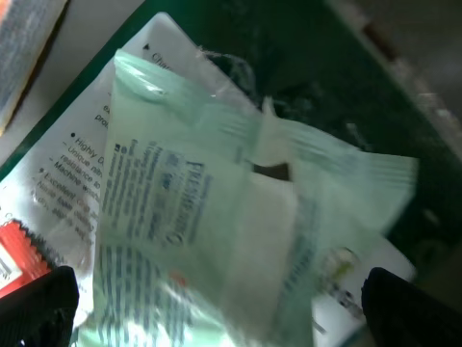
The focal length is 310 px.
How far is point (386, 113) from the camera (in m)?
0.107
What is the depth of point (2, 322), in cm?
6.7
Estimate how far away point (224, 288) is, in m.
0.104
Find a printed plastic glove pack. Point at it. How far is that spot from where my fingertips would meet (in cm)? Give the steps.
Where the fingertips would meet: at (215, 284), depth ≈ 9.5 cm
Printed plastic glove pack: at (220, 232), depth ≈ 10.4 cm
Ahead = object depth - fingertip depth = 10.4 - 9.5 = 0.9 cm
Right of the fingertips ≈ 0.2 cm
Down from the fingertips ≈ -1.4 cm
Total distance = √(ahead² + right² + down²) = √(0.9² + 0.2² + (-1.4)²) = 1.7 cm
